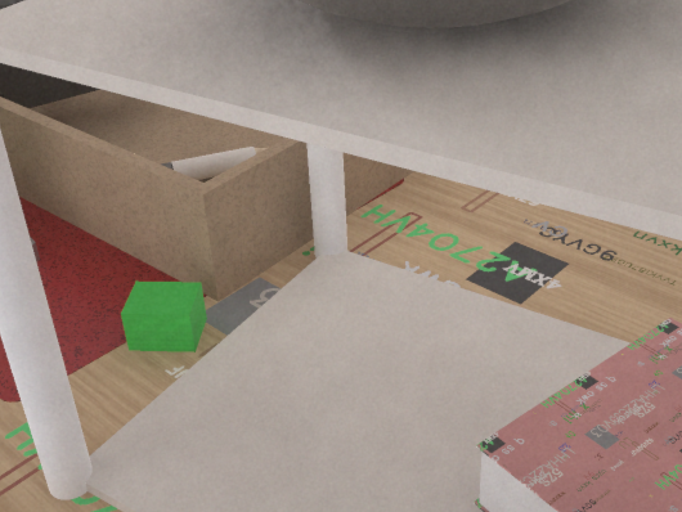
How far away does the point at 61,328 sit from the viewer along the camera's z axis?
1.746 ft

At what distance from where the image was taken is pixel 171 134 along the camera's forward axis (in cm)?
73.6

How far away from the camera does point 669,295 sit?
534mm

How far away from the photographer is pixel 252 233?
1.809 feet

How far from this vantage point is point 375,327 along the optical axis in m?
0.512

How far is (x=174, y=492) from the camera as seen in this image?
419 mm

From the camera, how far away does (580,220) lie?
1.986 ft

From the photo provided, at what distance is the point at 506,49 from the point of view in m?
0.271

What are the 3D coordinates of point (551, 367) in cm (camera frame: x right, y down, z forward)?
(11.0, 5.8, 47.8)

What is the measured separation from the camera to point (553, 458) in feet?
1.241
